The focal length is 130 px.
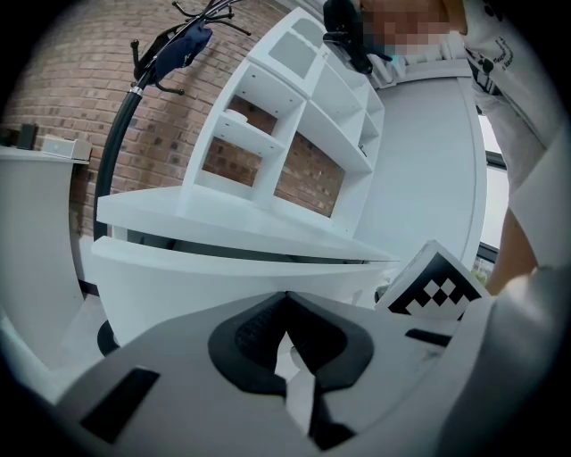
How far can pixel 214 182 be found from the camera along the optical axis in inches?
22.30

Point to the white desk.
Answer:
(224, 219)

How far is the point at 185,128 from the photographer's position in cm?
48.1

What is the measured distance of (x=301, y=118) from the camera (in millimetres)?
594

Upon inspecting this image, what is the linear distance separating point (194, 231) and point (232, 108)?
80.9 cm

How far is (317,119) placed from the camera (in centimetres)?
55.8

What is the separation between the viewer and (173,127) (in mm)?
450

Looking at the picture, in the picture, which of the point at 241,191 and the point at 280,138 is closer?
the point at 280,138

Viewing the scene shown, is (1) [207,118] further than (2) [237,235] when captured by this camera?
Yes

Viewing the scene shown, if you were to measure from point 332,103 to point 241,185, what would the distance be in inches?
32.85

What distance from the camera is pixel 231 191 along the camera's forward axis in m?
0.618

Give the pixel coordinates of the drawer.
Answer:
(179, 286)

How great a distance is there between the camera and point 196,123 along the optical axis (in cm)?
50.3

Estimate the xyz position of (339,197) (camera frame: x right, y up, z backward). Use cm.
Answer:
(45.7, 23.9, -106.5)

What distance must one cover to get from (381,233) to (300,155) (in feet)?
3.010

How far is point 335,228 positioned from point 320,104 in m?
0.934

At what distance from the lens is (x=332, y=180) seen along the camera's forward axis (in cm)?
108.6

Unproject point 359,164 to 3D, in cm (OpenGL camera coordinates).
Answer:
(53.5, 44.4, -85.0)

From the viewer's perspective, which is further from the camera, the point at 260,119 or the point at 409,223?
the point at 409,223
